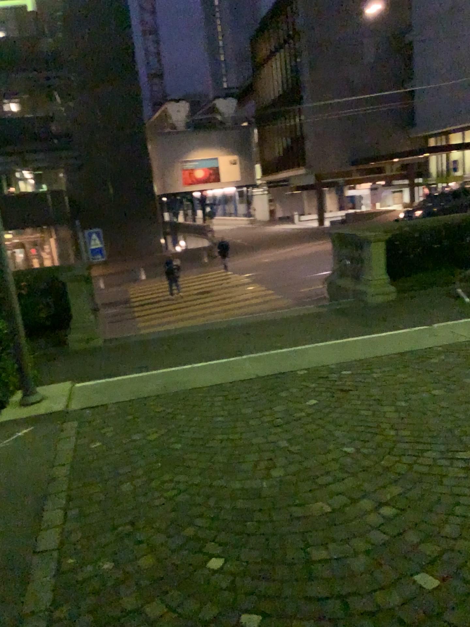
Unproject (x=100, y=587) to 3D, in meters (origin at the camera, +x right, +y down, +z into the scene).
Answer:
(-0.57, 1.21, 2.24)

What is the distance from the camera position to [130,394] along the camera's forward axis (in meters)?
4.62

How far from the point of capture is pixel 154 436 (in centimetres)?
372

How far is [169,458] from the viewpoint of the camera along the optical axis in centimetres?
336

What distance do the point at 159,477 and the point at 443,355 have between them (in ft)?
9.52

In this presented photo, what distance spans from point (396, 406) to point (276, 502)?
1427 millimetres

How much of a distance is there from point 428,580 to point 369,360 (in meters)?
2.90

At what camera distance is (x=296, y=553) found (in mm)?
2324

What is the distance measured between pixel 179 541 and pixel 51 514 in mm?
808

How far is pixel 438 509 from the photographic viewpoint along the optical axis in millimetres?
2539

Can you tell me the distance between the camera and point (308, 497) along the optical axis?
2766 mm

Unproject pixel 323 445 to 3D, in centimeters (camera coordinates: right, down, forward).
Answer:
(57, 88, 332)

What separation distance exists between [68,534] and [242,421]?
4.97 ft

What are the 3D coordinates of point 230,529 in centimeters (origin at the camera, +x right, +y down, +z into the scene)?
(-2, 109, 255)

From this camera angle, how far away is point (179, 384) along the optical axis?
4746 millimetres

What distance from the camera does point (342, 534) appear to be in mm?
2430

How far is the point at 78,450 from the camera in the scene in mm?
3592
